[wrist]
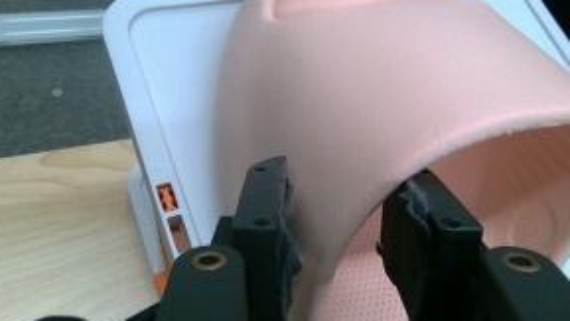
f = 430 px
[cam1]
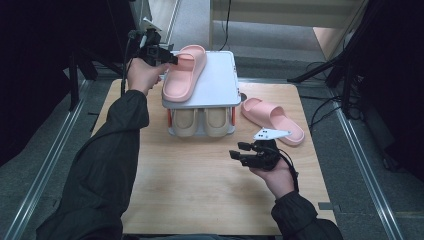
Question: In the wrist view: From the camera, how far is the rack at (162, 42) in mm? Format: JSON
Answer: {"result_mm": 178}

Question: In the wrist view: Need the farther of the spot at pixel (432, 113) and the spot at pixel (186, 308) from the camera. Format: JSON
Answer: {"result": "spot at pixel (432, 113)"}

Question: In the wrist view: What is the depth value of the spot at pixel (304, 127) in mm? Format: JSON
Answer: {"result_mm": 114}

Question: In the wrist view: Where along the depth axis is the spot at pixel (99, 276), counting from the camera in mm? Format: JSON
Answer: {"result_mm": 284}

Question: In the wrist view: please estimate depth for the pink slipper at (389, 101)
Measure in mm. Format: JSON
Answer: {"result_mm": 103}

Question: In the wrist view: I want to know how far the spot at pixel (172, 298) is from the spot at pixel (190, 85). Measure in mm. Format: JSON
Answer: {"result_mm": 122}

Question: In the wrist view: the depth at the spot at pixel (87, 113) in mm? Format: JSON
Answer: {"result_mm": 1030}

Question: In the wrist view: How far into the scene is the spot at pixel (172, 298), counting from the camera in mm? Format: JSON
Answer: {"result_mm": 63}

